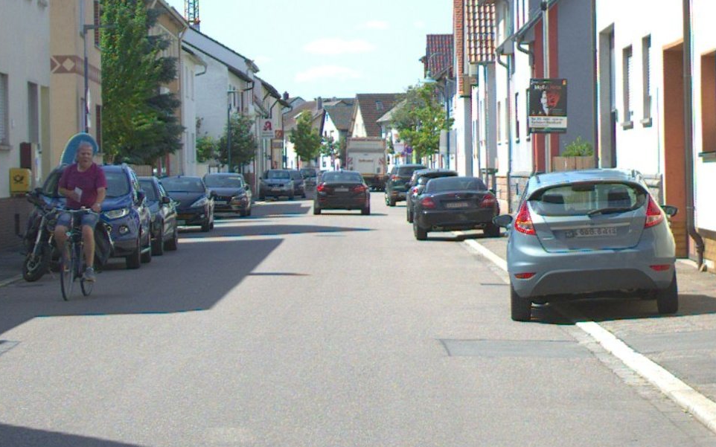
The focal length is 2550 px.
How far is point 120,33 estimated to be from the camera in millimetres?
68947

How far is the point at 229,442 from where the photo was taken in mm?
14082

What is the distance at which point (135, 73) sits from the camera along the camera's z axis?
242ft

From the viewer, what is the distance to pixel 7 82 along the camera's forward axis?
45054mm

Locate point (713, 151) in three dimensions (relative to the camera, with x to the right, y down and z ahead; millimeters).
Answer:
(4717, -952, 33752)

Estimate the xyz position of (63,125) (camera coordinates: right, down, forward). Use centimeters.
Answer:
(-610, -203, 5303)

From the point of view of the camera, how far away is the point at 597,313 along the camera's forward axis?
2608 cm

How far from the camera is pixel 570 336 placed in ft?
75.4

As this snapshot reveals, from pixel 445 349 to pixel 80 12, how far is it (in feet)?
130

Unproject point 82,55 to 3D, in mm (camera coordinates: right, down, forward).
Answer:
(-6464, -3932, 59974)

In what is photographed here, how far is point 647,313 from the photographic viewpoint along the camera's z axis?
1011 inches

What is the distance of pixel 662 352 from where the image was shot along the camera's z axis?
20.8m

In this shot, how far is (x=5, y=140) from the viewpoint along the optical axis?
45012 millimetres
